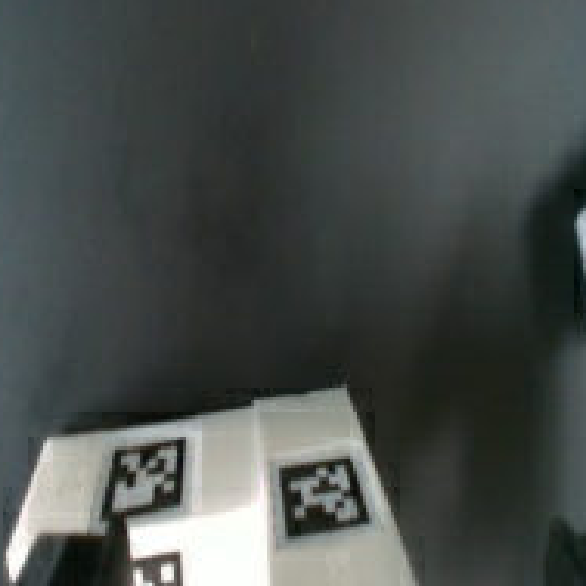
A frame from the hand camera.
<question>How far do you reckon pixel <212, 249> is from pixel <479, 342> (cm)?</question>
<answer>8.9cm</answer>
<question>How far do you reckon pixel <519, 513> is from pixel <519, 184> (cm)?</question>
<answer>6.7cm</answer>
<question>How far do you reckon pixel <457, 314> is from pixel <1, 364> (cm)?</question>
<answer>13.9cm</answer>
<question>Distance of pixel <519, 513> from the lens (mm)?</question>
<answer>174mm</answer>
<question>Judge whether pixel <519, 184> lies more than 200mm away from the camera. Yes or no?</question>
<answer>no</answer>
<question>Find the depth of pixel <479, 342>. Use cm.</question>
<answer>16.2cm</answer>
